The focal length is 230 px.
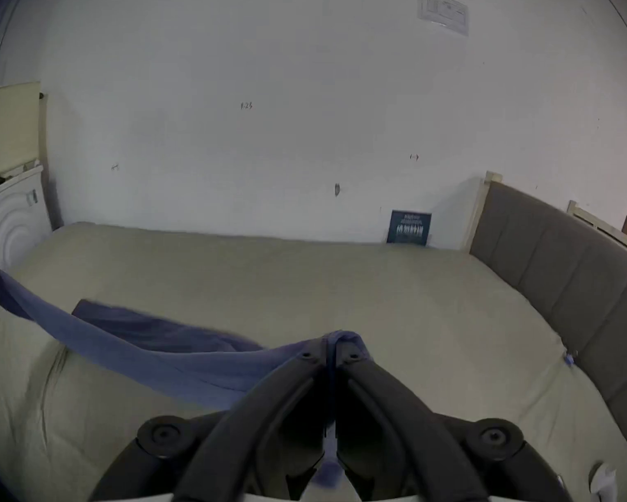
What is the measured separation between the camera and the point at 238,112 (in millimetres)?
680

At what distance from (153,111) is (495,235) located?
135.2 centimetres

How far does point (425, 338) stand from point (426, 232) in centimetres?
57.2

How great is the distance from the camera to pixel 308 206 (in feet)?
2.754

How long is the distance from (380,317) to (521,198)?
1.990 feet

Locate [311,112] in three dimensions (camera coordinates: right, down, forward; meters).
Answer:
(-0.016, -0.457, 0.683)

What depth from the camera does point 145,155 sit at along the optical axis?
73.3 centimetres

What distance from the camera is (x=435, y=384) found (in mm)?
329

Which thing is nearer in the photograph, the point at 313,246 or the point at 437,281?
the point at 437,281

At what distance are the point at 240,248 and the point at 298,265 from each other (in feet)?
0.714

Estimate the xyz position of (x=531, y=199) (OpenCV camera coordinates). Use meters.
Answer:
(0.672, -0.154, 0.495)

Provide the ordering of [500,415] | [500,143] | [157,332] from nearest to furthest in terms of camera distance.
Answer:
[500,415] → [157,332] → [500,143]

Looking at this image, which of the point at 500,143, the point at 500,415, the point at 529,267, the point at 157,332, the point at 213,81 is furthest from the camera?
the point at 500,143

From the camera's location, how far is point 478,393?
0.294 m

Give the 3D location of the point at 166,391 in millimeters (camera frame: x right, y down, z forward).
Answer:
(-234, 220, 279)

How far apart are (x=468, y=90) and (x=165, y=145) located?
1175 mm

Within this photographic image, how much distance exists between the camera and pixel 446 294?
22.03 inches

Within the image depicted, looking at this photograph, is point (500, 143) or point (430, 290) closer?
point (430, 290)

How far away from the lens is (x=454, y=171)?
2.492ft

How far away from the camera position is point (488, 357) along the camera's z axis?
1.163 ft

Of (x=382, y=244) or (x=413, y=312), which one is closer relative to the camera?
(x=413, y=312)

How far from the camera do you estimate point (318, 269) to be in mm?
670

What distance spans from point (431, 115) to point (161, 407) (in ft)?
3.460
